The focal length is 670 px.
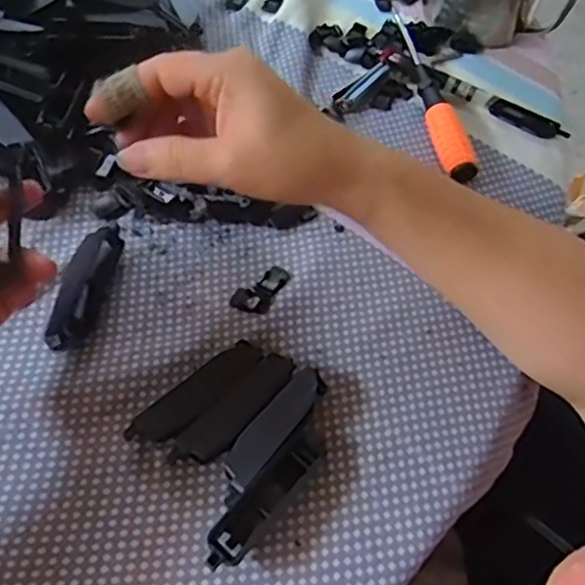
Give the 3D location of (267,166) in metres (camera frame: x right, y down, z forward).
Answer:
(-0.011, -0.055, 0.289)

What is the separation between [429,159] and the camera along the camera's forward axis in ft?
1.473

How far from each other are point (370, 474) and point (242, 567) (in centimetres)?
7.3

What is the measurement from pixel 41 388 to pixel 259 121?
6.75 inches

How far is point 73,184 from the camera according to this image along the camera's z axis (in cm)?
40.2

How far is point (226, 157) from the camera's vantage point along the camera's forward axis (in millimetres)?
290

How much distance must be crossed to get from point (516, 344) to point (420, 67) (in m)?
0.223

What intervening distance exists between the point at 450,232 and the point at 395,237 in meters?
0.027

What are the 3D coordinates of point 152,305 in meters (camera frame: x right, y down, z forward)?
(-0.077, 0.006, 0.372)

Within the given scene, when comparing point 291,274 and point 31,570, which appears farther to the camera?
point 291,274

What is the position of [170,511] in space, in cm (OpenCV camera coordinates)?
(-5.6, 10.0, 32.5)

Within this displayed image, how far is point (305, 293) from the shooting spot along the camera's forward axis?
380 millimetres

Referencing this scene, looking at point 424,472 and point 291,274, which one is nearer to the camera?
point 424,472

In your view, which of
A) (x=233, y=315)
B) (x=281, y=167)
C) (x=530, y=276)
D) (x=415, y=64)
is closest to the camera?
(x=281, y=167)

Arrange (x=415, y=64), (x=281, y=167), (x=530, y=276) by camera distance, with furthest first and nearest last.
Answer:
(x=415, y=64) → (x=530, y=276) → (x=281, y=167)

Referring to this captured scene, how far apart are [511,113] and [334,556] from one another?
315 millimetres

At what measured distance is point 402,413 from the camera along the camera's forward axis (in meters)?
0.356

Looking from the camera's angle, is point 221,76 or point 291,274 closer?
point 221,76

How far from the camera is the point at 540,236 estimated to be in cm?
33.8

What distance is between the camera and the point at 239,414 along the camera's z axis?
34.6cm

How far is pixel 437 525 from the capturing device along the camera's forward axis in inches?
13.08

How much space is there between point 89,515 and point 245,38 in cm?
34.0

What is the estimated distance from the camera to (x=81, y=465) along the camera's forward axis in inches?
12.96
